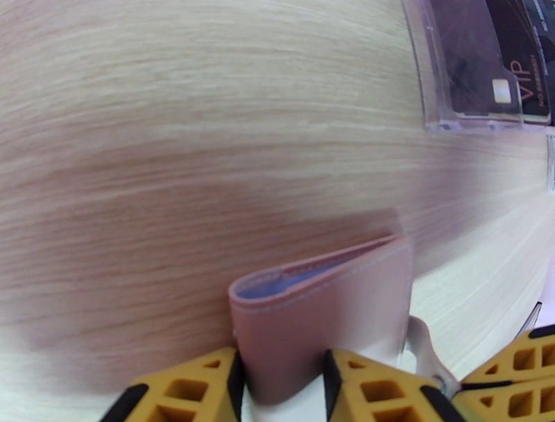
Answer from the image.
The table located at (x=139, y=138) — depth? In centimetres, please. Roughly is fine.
7 centimetres.
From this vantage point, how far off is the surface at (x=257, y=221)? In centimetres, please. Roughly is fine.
9 centimetres.
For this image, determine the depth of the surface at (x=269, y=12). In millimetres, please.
77 millimetres.
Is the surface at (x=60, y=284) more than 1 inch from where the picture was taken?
Yes.
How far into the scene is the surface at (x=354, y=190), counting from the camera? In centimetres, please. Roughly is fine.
10 centimetres.
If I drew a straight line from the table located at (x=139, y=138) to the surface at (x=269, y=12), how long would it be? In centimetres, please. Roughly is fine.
6 centimetres.
